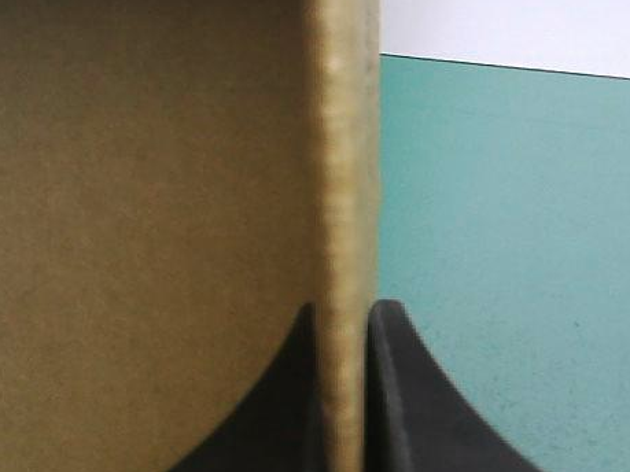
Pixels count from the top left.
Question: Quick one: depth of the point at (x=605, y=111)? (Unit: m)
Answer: The point at (x=605, y=111) has a depth from the camera of 0.509 m.

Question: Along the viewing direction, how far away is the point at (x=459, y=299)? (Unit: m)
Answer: Along the camera's viewing axis, the point at (x=459, y=299) is 0.446 m out.

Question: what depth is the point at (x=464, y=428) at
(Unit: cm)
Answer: The point at (x=464, y=428) lies at roughly 8.2 cm from the camera.

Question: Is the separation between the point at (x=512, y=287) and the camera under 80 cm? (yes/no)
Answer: yes

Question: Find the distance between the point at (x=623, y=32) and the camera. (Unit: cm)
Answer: The point at (x=623, y=32) lies at roughly 54.9 cm from the camera.

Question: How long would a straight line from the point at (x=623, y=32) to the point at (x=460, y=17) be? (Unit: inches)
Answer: In the real scene, the point at (x=623, y=32) and the point at (x=460, y=17) are separated by 5.4 in, point to point.

